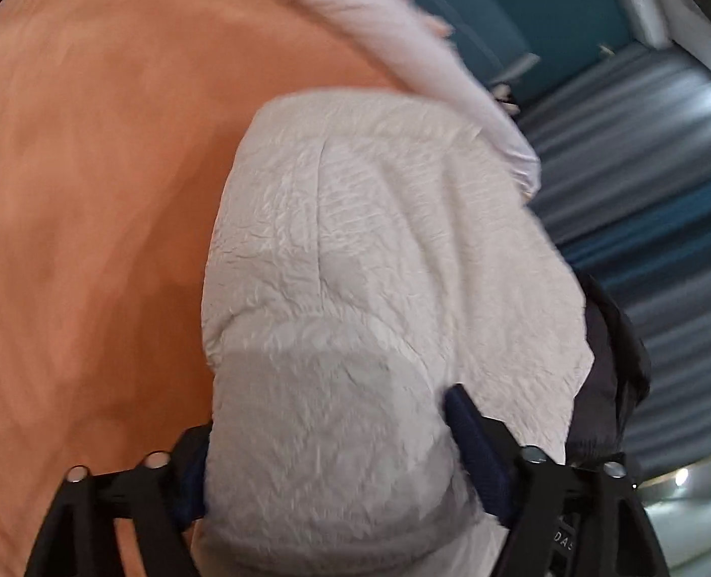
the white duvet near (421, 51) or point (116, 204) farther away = the white duvet near (421, 51)
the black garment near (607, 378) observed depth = 17.8 in
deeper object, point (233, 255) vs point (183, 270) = point (183, 270)
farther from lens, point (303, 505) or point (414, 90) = point (414, 90)
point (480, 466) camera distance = 3.1 in
